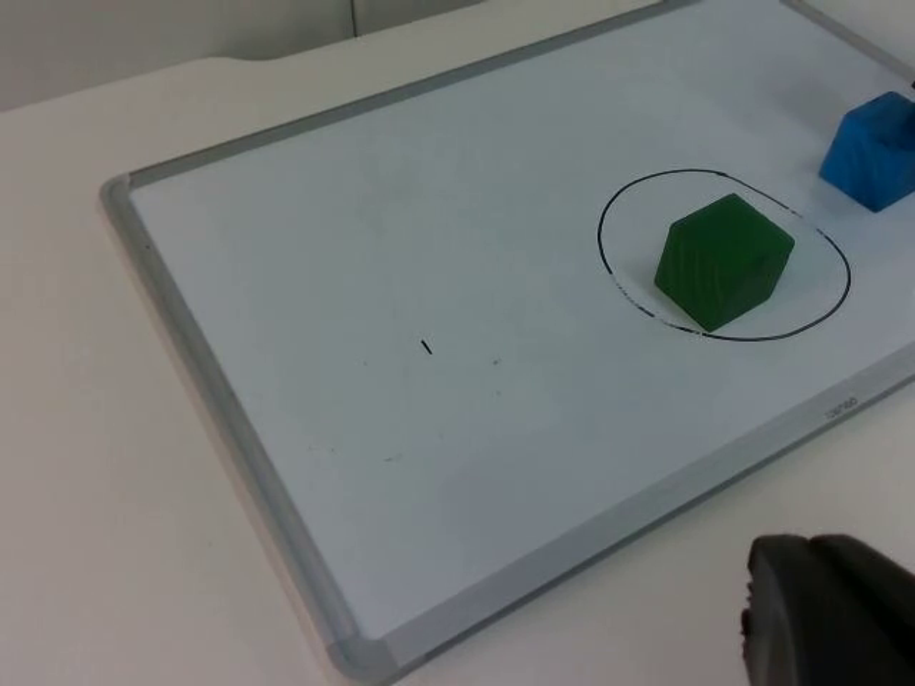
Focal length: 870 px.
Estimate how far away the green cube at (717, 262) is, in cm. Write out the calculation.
Actual size ≈ 6.8 cm
Edges: (679, 305), (762, 214)
Size in pixels = √((762 - 679)² + (305 - 214)²) = 123 px
Distance = focal length × actual size / size in pixels = 870 × 6.8 / 123 = 48.1 cm
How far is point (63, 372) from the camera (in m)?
0.494
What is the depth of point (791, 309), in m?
0.524
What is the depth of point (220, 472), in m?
0.451
